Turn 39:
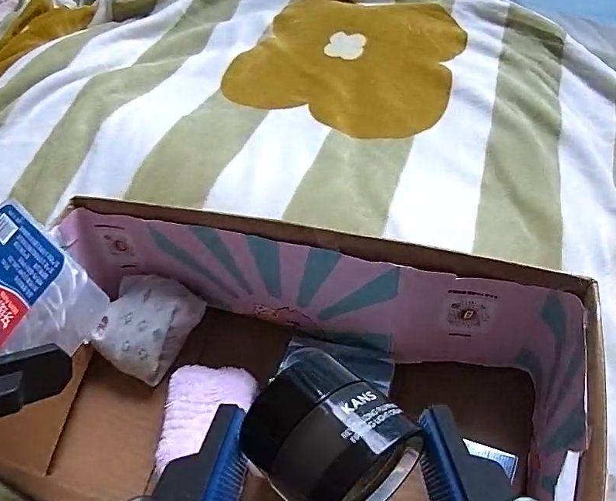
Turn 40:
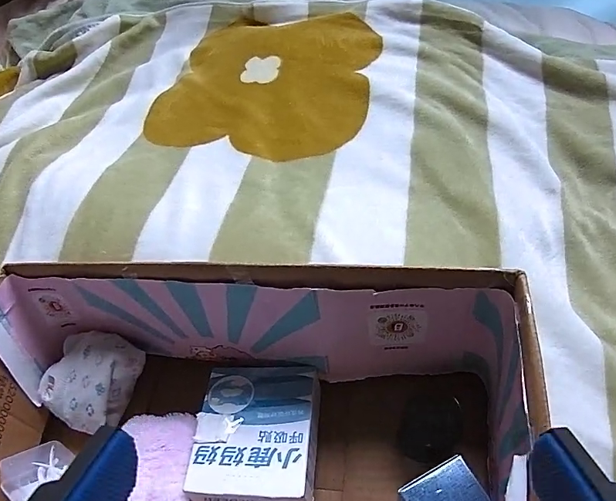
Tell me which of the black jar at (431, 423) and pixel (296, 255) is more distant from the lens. pixel (296, 255)
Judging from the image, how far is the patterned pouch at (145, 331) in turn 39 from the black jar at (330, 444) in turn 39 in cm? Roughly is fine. 22
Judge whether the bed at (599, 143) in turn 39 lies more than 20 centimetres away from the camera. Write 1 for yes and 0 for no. 1
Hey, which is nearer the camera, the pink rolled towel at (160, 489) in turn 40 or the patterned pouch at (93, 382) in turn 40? pink rolled towel
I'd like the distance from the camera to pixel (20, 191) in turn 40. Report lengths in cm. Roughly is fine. 39
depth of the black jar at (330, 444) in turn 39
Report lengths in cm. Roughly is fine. 9
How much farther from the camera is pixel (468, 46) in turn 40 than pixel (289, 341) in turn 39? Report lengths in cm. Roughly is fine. 19
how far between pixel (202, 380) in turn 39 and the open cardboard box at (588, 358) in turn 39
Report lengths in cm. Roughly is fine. 21
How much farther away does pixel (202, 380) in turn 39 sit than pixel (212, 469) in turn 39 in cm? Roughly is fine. 18
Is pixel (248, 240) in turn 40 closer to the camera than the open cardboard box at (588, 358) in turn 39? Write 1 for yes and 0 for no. 0
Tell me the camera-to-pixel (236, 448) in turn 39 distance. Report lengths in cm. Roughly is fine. 10
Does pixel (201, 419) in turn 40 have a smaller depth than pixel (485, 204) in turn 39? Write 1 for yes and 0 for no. 1
